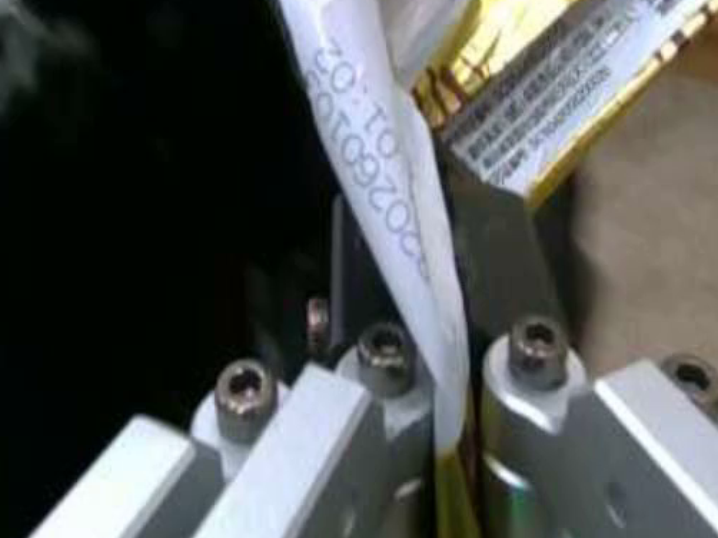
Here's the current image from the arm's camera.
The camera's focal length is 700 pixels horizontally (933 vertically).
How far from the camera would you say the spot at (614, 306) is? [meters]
About 0.62 meters
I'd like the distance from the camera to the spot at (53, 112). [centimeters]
About 29 centimeters
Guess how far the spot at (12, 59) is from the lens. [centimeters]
About 27 centimeters
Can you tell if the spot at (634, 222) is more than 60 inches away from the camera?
No
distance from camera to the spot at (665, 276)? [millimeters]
About 627 millimeters
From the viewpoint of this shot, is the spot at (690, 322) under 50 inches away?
Yes
